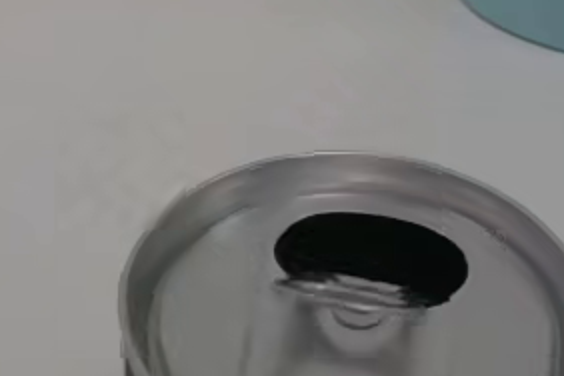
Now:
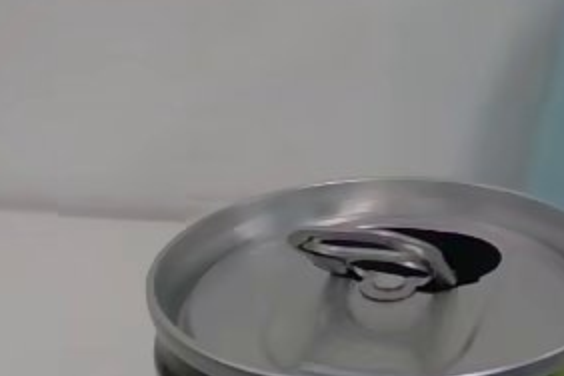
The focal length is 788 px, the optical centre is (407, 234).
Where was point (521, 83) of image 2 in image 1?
out of view
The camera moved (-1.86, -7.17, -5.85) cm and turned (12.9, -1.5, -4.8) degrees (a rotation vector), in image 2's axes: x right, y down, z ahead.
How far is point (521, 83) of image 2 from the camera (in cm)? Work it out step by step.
In image 1: out of view, so can't triangulate
Depth ~ 52.5 cm
